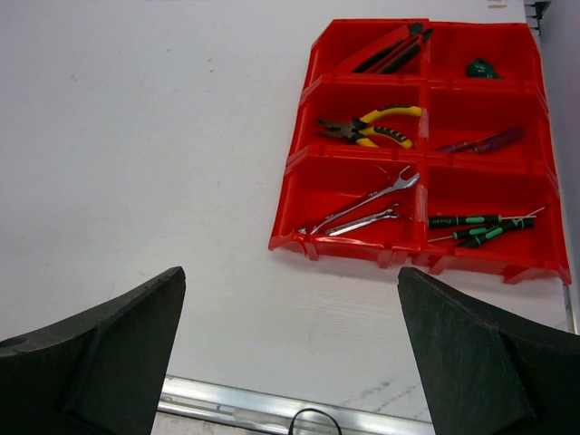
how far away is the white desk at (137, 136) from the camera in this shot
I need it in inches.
22.9 in.
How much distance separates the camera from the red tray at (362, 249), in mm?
424 mm.
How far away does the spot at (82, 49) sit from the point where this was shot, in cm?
68.4 cm.
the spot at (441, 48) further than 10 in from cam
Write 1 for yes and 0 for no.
1
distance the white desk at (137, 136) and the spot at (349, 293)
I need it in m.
0.421 m.
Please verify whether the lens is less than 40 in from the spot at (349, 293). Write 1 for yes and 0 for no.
1
